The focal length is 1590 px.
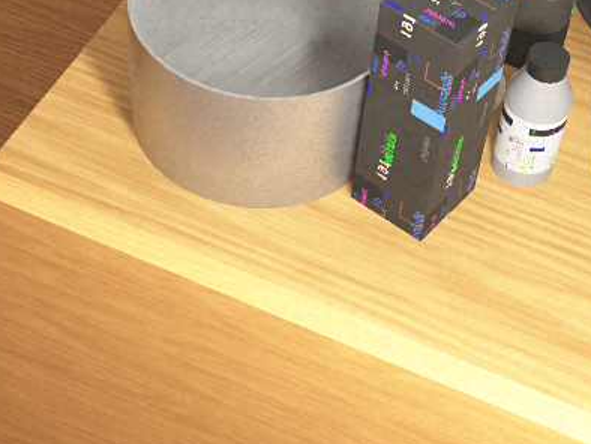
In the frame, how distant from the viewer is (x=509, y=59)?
4.224 ft

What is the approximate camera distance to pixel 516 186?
120.4cm

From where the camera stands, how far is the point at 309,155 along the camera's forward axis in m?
1.136

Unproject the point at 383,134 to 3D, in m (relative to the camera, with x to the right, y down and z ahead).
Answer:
(0.062, -0.062, 1.116)

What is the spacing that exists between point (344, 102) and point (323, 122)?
0.020 meters

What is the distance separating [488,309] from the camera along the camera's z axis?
1.125 meters

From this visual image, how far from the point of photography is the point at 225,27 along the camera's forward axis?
50.60 inches

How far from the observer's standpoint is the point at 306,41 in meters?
1.287

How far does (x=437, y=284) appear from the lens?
1136 mm

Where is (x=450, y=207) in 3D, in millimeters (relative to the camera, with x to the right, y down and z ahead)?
(114, -11, 1176)

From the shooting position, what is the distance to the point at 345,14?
124.6cm

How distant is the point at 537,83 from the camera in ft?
3.734

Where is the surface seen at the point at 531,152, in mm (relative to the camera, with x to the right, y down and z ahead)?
(174, -52, 1176)
